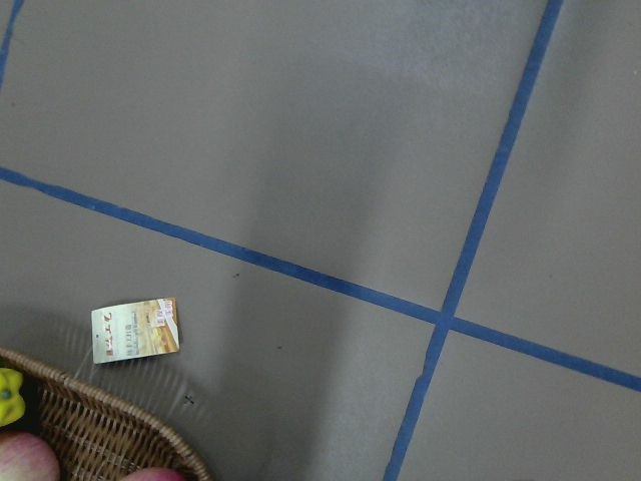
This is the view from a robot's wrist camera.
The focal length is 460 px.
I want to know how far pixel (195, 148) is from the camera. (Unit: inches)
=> 14 in.
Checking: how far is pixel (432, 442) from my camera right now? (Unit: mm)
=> The depth is 339 mm.
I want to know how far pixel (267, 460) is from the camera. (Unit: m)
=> I'd say 0.35 m.
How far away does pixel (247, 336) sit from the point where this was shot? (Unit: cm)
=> I'd estimate 35 cm.
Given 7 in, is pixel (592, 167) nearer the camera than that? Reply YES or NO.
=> NO.
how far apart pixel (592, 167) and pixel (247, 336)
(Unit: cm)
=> About 28 cm, straight-line.
